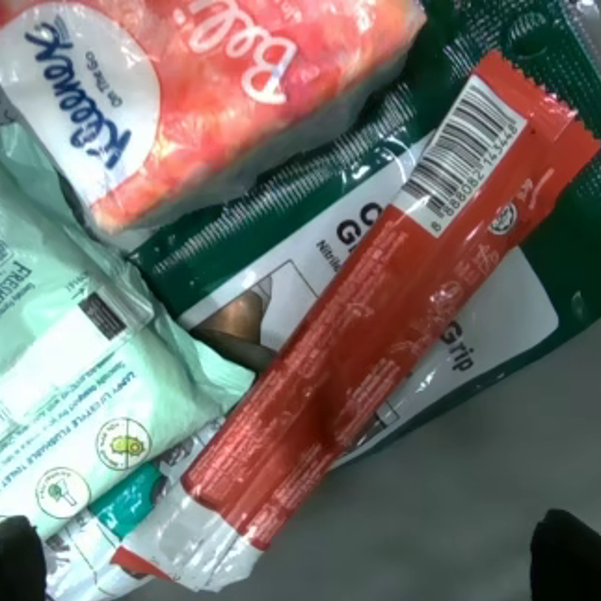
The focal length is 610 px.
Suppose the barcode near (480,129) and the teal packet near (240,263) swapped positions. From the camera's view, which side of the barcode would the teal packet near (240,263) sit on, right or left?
right
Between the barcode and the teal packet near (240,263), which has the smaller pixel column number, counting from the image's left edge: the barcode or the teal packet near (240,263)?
the teal packet
